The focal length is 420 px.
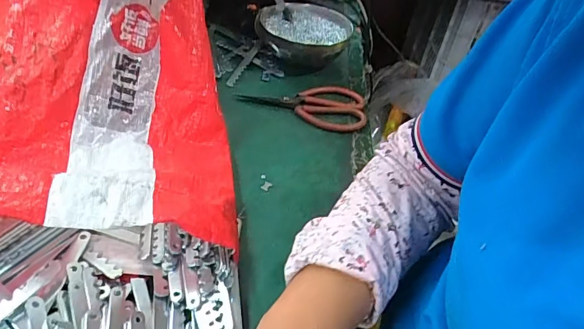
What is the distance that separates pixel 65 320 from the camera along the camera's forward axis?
1.055ft

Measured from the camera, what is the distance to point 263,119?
57.1 cm

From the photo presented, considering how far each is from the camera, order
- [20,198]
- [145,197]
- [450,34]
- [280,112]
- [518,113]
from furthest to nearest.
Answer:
1. [450,34]
2. [280,112]
3. [145,197]
4. [20,198]
5. [518,113]

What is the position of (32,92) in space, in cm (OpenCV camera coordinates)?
(-23.8, -6.6, 38.2)

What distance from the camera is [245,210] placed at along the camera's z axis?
0.47 m

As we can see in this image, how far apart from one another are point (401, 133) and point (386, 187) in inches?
2.25

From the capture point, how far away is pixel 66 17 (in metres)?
0.41

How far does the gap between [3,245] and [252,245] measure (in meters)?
0.22

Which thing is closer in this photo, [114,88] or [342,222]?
[342,222]

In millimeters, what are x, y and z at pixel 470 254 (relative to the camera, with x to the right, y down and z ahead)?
(105, 53, 247)

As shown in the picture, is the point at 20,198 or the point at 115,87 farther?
the point at 115,87

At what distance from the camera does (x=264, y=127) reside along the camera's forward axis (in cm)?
55.8

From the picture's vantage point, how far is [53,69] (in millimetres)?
399

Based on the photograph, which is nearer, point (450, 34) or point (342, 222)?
point (342, 222)

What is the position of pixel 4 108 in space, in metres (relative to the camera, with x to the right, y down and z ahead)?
(-0.254, -0.049, 0.370)

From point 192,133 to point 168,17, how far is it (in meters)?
0.13

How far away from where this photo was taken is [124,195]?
356 mm

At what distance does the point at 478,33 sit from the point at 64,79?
91.8 centimetres

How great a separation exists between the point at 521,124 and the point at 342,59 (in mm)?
473

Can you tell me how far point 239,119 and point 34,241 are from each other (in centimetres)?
27.9

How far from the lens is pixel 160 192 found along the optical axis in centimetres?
38.0

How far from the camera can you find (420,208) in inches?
13.97

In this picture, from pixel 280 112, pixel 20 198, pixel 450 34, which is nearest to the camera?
pixel 20 198
